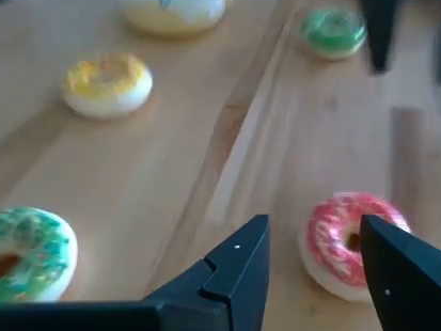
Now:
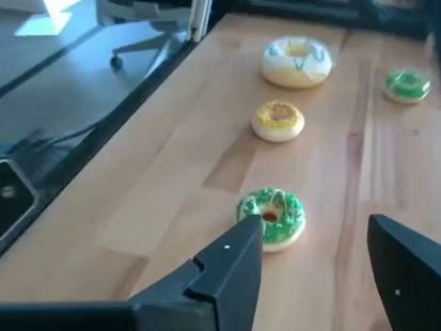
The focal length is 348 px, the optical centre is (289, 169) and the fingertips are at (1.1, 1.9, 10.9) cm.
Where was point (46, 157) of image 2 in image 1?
out of view
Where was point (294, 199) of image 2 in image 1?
[55, 230]
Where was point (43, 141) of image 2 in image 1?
out of view
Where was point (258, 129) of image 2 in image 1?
[67, 99]
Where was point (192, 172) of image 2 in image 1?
out of view
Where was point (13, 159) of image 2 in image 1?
out of view
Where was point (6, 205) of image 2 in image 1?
out of view
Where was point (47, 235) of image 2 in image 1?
out of view
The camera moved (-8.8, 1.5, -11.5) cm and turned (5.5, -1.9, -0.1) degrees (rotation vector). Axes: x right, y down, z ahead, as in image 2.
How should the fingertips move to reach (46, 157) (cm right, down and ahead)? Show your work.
Match in image 1: out of view, so can't triangulate
Estimated depth ~ 26.2 cm
Right of the camera ~ -18.6 cm
Down from the camera ~ -0.9 cm
From the fingertips = (right, down, depth) - fingertips = (-18.6, -0.9, 26.2) - (1.1, 1.9, 10.9) = (-19.7, -2.8, 15.3) cm
Between the fingers? no
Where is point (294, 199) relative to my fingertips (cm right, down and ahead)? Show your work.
Match in image 1: (55, 230)
Lens distortion: small
Without the rotation = (55, 230) rotated by (-5.5, 1.9, 0.1) degrees = (66, 263)
Parallax in x = 66 - 294 = -228 px
Pixels from centre = 66 - 289 = -223 px
Depth = (focal length * move right - pixels from centre * move ahead) / parallax = (348 * (-8.8) - (-223) * (-11.5)) / (-228) = (-3062.4 - 2564.5) / (-228) = -5626.9 / (-228) = 24.7 cm
Right of the camera = (x - centre x) * depth / focal length = (294 - 289) * 24.7 / 348 = 0.4 cm
Down from the camera = (y - centre y) * depth / focal length = (199 - 169) * 24.7 / 348 = 2.1 cm
From the fingertips = (right, down, depth) - fingertips = (0.4, 2.1, 24.7) - (1.1, 1.9, 10.9) = (-0.7, 0.2, 13.8) cm
Between the fingers? no
